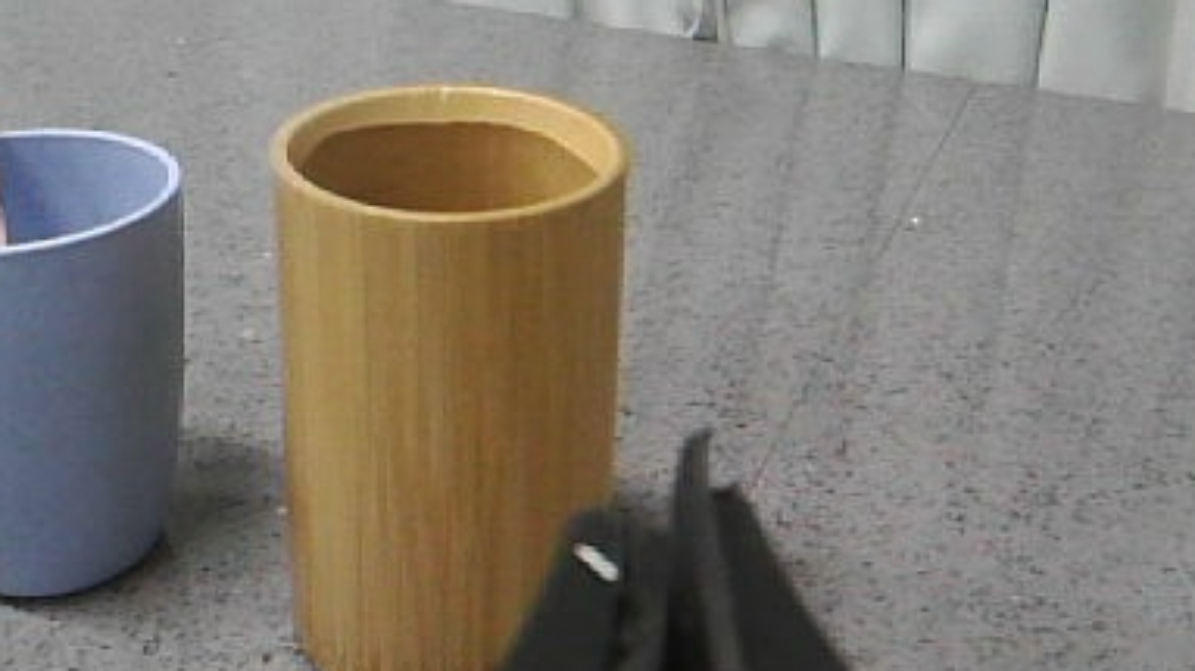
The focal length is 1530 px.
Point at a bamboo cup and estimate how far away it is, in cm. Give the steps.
Location: (404, 504)
Edge pixels: (285, 396), (616, 396)
Apparent size = 616 - 285 = 331 px
True size ≈ 7.6 cm
Depth = focal length × true size / apparent size = 1530 × 7.6 / 331 = 35.1 cm
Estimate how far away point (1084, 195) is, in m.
0.680
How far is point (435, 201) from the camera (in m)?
0.392
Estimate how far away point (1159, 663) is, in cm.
39.5
